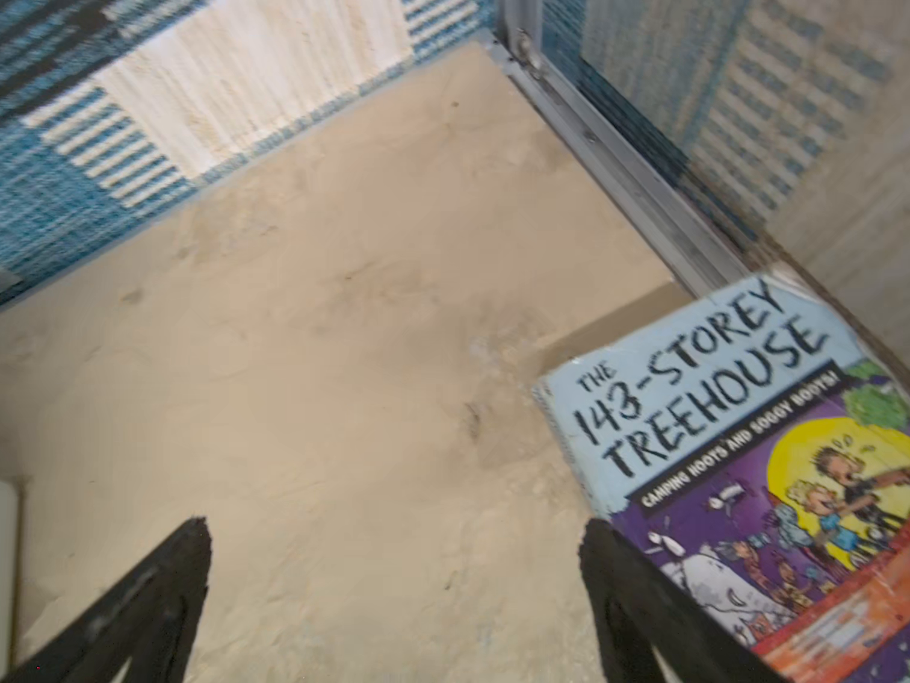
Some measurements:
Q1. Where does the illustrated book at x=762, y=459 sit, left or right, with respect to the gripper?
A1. Should be right.

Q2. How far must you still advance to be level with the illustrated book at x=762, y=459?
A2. 6.9cm forward.

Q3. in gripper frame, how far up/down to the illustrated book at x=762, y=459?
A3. Go 4.5cm down.

